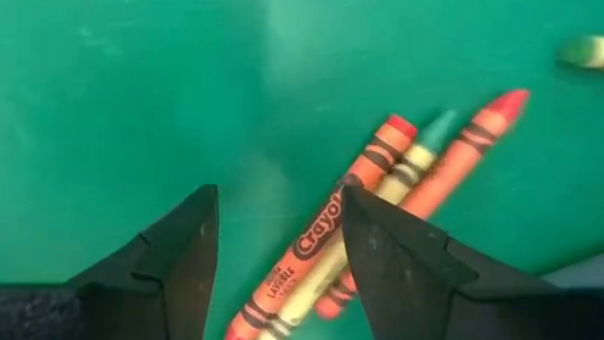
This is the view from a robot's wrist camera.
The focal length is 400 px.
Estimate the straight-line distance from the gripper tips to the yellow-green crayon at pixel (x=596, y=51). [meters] 0.097 meters.
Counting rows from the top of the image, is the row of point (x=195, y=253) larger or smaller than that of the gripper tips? Larger.
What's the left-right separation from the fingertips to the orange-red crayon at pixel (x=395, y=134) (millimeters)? Right 32 millimeters.
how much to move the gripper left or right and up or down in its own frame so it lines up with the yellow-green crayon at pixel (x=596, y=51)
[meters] Right 0.087 meters; up 0.040 meters.
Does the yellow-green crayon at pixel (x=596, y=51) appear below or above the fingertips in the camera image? Above.
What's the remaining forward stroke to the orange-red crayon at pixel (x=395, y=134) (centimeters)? 0.8 centimeters.
